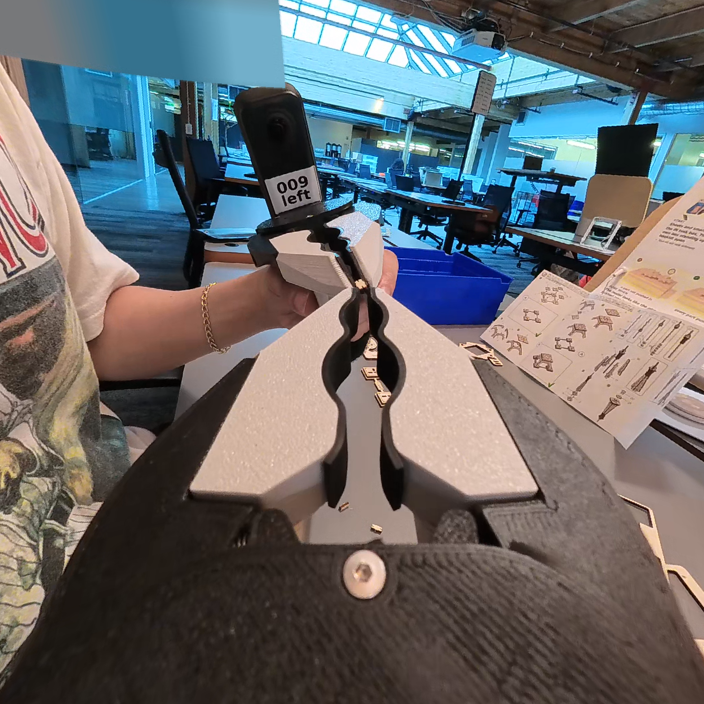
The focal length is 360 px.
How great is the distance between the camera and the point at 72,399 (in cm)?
29.5

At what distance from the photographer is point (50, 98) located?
3.918 m

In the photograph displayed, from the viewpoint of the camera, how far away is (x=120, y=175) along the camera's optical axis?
471.6 centimetres

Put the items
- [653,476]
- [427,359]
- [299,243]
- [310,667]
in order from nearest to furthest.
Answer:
[310,667], [427,359], [299,243], [653,476]

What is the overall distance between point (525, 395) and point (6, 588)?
52.4 centimetres

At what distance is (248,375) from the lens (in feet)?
0.298

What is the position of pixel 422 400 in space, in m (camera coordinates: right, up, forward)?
(0.016, -0.010, 0.083)

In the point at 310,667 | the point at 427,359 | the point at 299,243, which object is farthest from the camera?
the point at 299,243

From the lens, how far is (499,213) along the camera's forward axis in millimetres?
3692

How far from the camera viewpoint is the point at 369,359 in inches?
21.11

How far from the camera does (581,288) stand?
22.31 inches

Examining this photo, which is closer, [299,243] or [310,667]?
[310,667]

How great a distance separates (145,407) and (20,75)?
2.556 ft

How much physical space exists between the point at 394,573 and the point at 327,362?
0.173 feet

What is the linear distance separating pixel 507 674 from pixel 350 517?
0.279 m

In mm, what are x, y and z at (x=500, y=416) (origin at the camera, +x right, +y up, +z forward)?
(33, -13, 79)

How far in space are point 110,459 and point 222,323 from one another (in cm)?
14.8

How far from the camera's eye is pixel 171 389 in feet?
1.526

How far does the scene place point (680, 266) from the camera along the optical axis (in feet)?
1.553

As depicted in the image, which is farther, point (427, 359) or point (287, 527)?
point (427, 359)

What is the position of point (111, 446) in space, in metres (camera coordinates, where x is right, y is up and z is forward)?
(-0.213, -0.081, 0.339)

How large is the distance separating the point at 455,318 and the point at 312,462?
66.6 cm

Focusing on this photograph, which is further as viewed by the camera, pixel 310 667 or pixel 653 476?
pixel 653 476
